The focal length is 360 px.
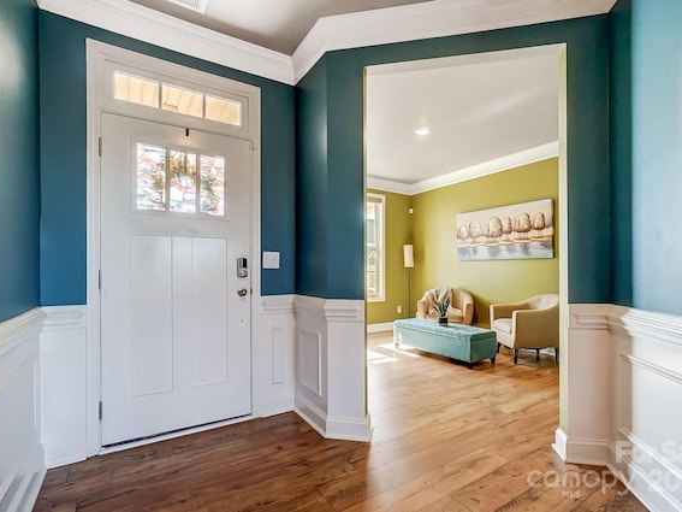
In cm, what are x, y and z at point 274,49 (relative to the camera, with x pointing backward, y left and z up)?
(-270, 49, 155)

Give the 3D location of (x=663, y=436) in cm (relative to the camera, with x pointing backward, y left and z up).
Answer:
(-153, -144, -81)

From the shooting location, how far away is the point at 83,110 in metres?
2.18

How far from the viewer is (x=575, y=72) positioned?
2.00 meters

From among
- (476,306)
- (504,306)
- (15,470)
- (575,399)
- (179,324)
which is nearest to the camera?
(15,470)

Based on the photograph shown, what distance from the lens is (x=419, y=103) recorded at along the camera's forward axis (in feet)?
11.2

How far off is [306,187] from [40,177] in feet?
5.15

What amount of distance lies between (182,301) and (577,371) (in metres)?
2.49

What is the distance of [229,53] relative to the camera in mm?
2607

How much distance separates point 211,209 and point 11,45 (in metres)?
1.22

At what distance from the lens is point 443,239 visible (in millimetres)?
6194

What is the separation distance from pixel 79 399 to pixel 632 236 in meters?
3.20

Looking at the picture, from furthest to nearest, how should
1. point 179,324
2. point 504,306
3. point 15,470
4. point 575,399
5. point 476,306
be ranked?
point 476,306 > point 504,306 > point 179,324 > point 575,399 > point 15,470

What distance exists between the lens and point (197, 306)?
97.6 inches

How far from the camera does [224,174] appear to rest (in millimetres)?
2606

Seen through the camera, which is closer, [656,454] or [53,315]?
[656,454]

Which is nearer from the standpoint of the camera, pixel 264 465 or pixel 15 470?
pixel 15 470

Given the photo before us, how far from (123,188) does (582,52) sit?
9.42 feet

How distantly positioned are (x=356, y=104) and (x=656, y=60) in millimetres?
1580

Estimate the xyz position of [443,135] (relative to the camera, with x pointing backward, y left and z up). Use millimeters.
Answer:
(-4243, -1240, 1453)

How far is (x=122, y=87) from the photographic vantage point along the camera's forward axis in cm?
232

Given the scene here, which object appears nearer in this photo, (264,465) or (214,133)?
(264,465)

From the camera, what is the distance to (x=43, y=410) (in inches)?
80.9
